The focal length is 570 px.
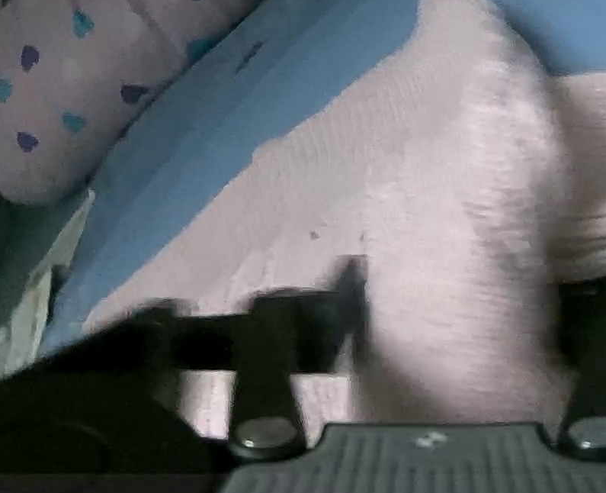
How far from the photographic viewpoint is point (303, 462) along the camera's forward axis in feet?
0.20

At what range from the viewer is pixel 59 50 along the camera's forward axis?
0.79 m

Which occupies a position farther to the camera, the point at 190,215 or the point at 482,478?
the point at 190,215

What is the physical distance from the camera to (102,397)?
0.224 ft

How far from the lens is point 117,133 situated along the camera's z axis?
89.2 centimetres

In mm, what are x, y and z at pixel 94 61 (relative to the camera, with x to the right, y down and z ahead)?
(-327, -259, 786)

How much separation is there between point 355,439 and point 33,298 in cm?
74.5

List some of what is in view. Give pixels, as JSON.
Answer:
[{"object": "sweater", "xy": [425, 136]}]

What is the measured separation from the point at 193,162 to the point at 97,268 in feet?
0.57

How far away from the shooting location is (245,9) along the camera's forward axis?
0.74 m

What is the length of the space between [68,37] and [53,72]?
0.06m

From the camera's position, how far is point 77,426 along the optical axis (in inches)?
2.48

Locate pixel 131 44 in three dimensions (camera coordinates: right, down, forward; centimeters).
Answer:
(-26.1, -27.7, 76.5)

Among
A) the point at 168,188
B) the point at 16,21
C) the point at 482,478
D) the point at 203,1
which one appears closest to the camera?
the point at 482,478

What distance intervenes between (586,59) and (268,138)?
0.25 m

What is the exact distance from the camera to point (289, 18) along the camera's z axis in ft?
1.88

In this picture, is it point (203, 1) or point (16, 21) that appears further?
point (16, 21)

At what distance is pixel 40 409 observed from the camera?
0.07 metres
